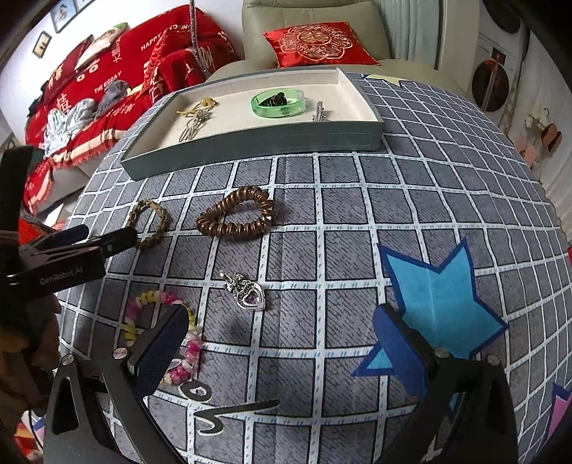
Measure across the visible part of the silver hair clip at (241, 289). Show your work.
Actual size ≈ 1.7 cm
Opposite edges: (233, 296), (253, 281)
Apparent size = √((253 - 233)² + (296 - 281)²) = 25 px
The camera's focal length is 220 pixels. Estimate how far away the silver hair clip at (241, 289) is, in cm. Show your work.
Depth = focal length · actual size / apparent size = 220 · 1.7 / 25 = 15.0 cm
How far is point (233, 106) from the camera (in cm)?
27.7
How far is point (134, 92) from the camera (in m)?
0.915
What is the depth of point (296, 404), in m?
0.101
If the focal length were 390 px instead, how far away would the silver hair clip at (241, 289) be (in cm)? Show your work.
Depth = focal length · actual size / apparent size = 390 · 1.7 / 25 = 26.5 cm
